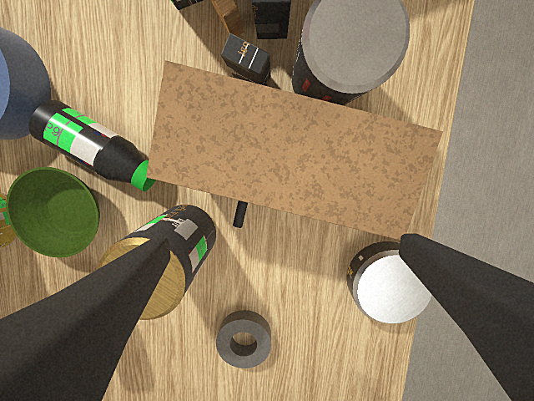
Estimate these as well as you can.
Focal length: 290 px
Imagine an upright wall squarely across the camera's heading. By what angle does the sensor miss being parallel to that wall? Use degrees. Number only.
79
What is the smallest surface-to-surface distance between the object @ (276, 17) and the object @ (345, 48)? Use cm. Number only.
2.0
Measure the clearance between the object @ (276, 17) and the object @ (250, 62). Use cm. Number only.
2.5
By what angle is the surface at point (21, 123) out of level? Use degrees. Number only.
90
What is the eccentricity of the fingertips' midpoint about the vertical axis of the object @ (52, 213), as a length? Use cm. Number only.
23.3
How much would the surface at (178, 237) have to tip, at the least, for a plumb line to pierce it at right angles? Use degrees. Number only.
90
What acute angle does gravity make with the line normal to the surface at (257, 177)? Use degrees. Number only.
0
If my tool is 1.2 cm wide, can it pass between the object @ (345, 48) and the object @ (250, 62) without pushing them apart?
yep
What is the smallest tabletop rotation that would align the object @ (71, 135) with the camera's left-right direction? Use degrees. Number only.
31
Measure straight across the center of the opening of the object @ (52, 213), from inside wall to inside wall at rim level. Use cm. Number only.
9.0
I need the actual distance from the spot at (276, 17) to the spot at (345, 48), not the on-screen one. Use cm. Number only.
9.3
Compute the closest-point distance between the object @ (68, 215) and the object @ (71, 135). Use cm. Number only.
1.3
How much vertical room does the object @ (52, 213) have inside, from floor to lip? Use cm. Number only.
2.9
